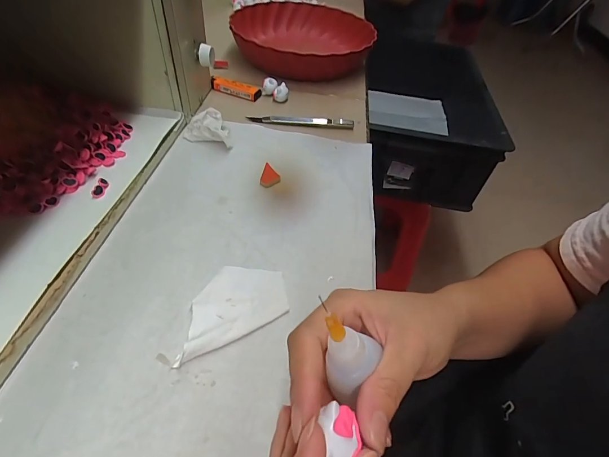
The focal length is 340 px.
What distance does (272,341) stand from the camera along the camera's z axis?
0.260 m

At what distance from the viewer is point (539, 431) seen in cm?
20.3

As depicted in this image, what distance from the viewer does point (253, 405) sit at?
23.0cm

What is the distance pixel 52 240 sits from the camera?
0.913 ft

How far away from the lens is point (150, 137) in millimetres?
387

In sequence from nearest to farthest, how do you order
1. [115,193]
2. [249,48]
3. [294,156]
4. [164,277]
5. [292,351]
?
1. [292,351]
2. [164,277]
3. [115,193]
4. [294,156]
5. [249,48]

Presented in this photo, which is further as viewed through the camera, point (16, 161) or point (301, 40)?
point (301, 40)

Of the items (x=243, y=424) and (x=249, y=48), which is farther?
(x=249, y=48)

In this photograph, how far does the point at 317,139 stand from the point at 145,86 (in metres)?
0.214

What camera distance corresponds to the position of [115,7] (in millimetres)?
348

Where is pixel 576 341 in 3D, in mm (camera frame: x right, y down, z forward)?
(172, 71, 217)

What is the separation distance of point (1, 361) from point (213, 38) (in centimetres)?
63.7

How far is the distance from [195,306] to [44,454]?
11.9cm

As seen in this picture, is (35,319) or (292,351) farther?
(35,319)

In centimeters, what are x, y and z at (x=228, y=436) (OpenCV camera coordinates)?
(-4.8, 13.2, 21.7)

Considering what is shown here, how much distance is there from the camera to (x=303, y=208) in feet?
1.171

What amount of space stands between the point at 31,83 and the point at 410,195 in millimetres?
650

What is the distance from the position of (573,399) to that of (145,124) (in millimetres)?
450

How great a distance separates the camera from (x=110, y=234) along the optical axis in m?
0.316

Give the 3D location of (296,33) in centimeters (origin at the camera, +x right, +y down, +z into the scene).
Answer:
(-1.6, -38.6, 68.1)

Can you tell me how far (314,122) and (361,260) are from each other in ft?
0.758

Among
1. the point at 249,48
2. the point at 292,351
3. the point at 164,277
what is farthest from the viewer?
the point at 249,48

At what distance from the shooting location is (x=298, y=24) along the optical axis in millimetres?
651
